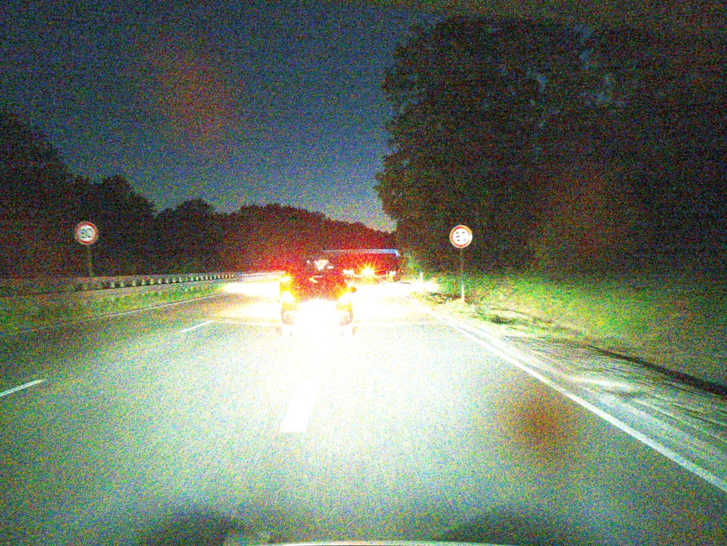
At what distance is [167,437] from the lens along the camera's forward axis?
6.82 meters

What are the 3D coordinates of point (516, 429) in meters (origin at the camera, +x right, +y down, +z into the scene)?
(1.51, 1.47, 7.26)

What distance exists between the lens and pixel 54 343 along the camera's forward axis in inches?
587

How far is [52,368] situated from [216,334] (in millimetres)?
6565

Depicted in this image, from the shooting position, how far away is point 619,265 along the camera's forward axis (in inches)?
906

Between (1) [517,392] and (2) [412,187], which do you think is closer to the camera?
(1) [517,392]

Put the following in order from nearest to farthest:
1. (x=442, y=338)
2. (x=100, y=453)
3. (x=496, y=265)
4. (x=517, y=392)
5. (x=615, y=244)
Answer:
(x=100, y=453) < (x=517, y=392) < (x=442, y=338) < (x=615, y=244) < (x=496, y=265)

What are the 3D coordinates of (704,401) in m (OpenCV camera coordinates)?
(3.91, 1.40, 8.51)

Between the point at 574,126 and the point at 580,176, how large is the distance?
3411mm

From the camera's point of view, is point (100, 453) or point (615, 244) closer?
point (100, 453)

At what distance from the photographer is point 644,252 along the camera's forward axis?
21153mm

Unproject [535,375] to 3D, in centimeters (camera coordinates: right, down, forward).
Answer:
(259, 147, 1107)

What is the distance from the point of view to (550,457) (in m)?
6.24

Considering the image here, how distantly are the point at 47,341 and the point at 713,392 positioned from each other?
12.5 meters

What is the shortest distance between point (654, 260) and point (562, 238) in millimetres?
4849

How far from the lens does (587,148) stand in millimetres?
39525

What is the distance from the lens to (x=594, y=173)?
37.2m

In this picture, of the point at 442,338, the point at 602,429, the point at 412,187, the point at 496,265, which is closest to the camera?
the point at 602,429

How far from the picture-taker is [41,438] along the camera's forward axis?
667 centimetres

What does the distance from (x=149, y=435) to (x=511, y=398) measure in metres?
4.42

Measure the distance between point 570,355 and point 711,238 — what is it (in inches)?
414

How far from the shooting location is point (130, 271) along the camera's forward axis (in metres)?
33.2

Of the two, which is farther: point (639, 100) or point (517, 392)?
point (639, 100)
